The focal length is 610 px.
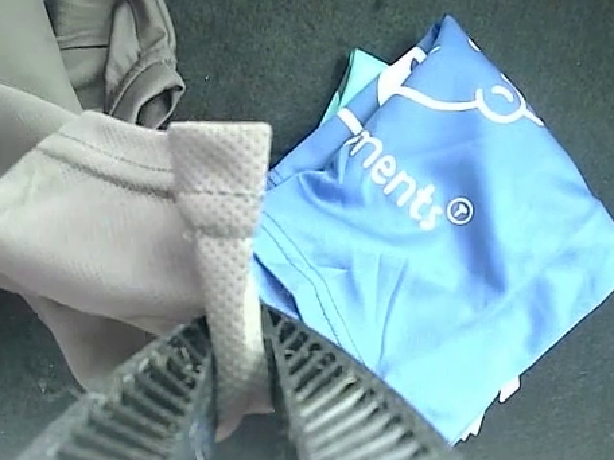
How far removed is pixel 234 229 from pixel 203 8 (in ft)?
0.714

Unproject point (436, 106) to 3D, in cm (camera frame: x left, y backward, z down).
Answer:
(-6.2, -29.9, -5.9)

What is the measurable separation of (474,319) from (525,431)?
0.117m

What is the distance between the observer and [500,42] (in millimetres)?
351

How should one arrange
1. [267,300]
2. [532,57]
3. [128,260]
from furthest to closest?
[532,57]
[267,300]
[128,260]

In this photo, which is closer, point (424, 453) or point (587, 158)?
point (424, 453)

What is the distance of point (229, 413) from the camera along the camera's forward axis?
124 mm

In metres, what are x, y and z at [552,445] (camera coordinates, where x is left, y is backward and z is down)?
(-0.150, -0.388, 0.132)

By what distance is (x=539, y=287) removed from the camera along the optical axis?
1.030 ft

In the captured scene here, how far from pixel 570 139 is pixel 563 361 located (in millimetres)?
134

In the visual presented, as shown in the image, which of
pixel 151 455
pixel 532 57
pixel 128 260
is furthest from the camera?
pixel 532 57

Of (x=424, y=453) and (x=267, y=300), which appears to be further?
(x=267, y=300)

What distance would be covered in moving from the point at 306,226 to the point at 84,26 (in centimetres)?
13.7

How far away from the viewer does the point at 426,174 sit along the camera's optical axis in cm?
30.2

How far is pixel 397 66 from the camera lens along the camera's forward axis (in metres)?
0.306

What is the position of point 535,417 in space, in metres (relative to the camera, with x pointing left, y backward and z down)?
(-0.137, -0.382, 0.113)

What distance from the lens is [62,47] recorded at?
0.272 meters

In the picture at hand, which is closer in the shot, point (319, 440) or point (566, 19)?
point (319, 440)

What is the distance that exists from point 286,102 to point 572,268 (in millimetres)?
167

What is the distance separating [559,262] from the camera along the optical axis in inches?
12.40

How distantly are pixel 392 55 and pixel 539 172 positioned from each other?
9.7 centimetres

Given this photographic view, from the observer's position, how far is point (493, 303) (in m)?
0.307

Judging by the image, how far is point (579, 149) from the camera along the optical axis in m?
0.376
